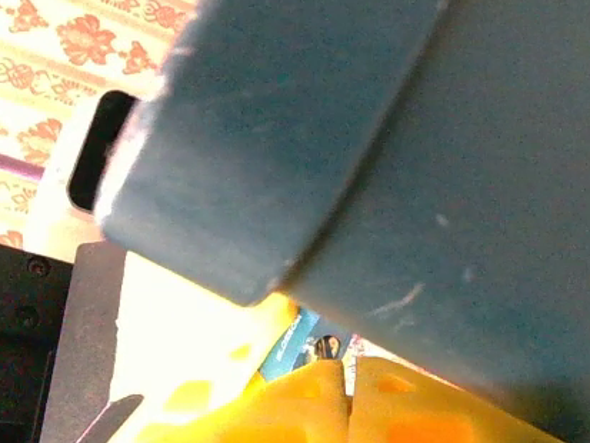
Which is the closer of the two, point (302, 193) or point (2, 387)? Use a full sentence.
Measured from the camera, the closer of point (302, 193) and point (2, 387) is point (302, 193).
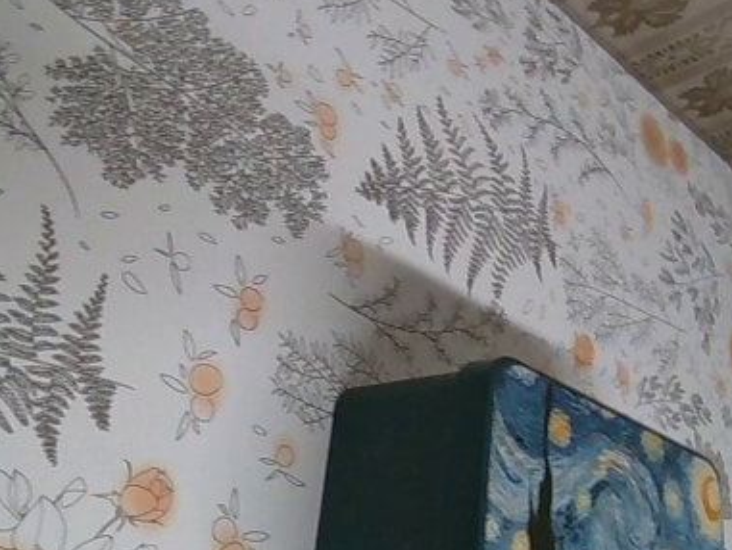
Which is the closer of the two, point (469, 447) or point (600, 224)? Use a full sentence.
Measured from the camera, the closer of point (469, 447) and point (600, 224) is point (469, 447).
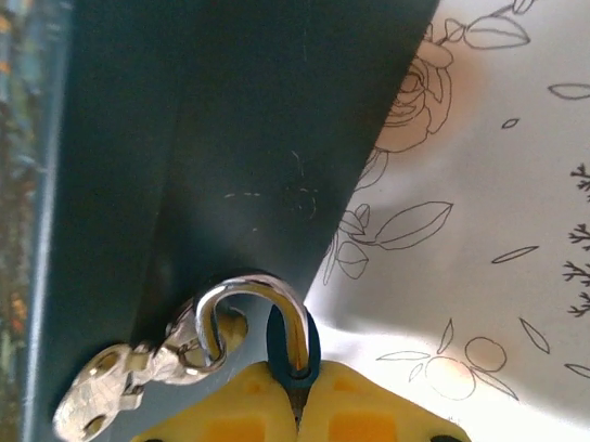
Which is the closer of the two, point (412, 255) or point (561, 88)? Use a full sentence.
Measured from the camera, the closer of point (412, 255) and point (561, 88) is point (561, 88).
